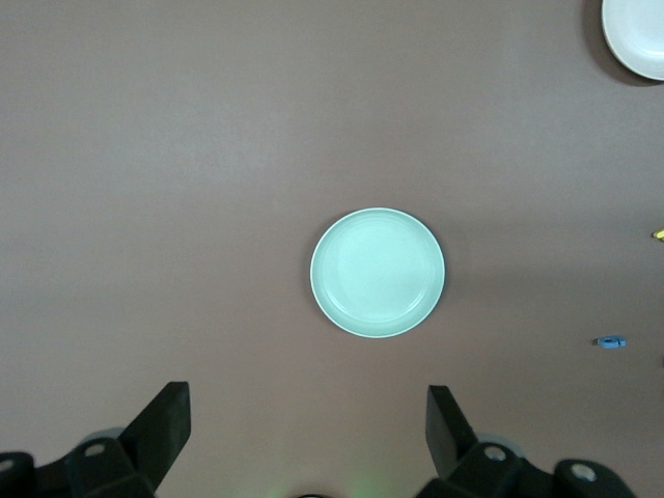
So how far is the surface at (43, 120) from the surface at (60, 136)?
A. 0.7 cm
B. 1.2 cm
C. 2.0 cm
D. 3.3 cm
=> D. 3.3 cm
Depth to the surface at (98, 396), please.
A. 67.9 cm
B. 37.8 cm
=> A. 67.9 cm
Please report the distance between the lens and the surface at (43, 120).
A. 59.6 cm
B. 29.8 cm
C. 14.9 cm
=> A. 59.6 cm
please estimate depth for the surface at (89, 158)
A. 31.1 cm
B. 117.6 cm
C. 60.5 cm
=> C. 60.5 cm
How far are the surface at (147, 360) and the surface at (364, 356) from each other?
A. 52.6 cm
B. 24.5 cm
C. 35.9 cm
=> C. 35.9 cm
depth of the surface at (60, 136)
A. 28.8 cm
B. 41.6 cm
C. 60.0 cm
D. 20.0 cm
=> C. 60.0 cm
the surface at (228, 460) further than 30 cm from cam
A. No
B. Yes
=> B. Yes
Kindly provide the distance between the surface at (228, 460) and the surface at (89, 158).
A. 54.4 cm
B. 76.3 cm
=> A. 54.4 cm
